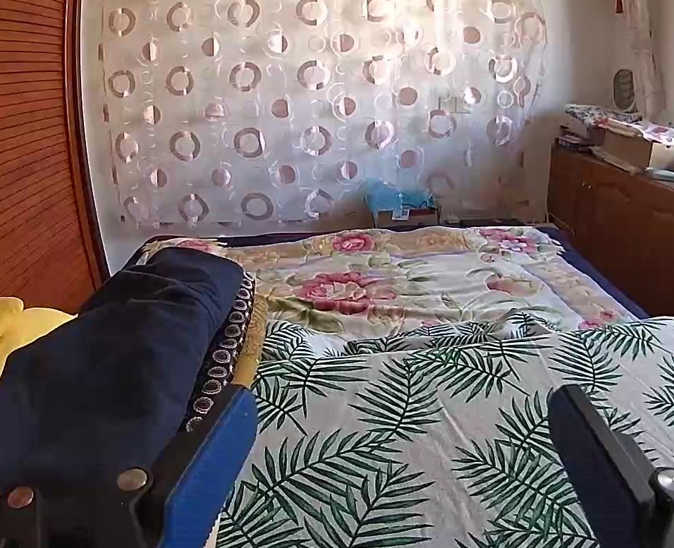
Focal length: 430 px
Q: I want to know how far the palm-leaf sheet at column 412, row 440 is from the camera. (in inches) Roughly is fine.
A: 13in.
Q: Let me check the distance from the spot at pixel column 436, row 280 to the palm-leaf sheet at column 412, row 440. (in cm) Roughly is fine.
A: 88cm.
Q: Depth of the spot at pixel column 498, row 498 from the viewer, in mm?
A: 258mm.
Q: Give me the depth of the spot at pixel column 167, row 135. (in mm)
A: 1873mm.
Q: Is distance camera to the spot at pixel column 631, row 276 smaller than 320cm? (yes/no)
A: Yes.
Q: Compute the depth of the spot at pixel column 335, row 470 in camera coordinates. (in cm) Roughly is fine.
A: 30cm.
